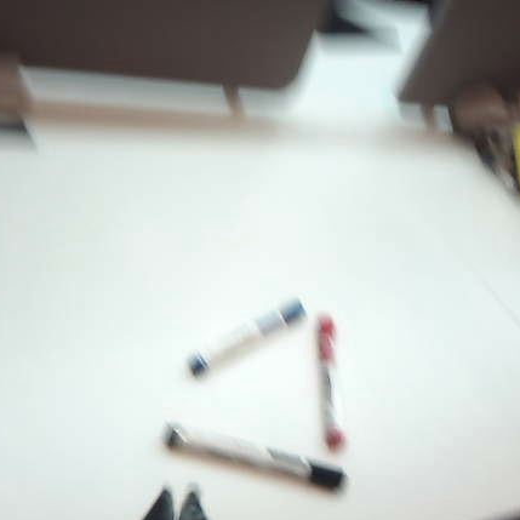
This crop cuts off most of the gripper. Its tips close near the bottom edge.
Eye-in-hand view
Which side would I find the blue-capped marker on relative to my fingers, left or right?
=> right
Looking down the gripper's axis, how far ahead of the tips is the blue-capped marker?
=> 364 millimeters
